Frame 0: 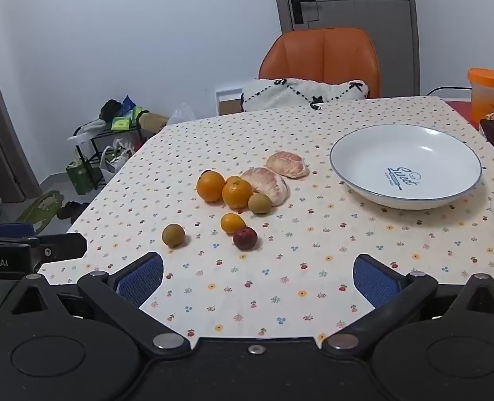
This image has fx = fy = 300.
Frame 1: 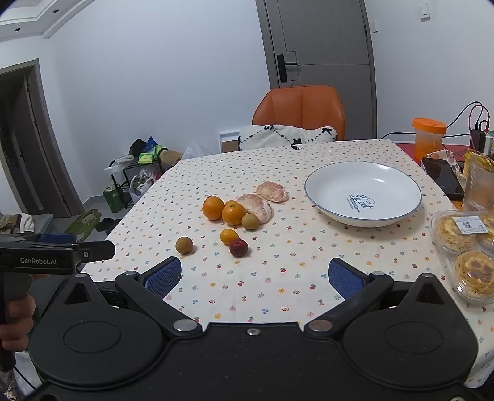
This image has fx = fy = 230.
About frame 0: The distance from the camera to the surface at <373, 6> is 1.424 m.
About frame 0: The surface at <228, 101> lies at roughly 1.833 m from the camera.
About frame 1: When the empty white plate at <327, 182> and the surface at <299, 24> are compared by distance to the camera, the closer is the empty white plate at <327, 182>.
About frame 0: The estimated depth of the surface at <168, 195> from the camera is 0.451 m.
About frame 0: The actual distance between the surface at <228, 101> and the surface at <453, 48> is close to 1.385 m.
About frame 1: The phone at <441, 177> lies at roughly 0.377 m from the camera.
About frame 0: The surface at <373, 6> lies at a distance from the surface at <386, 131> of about 1.576 m.
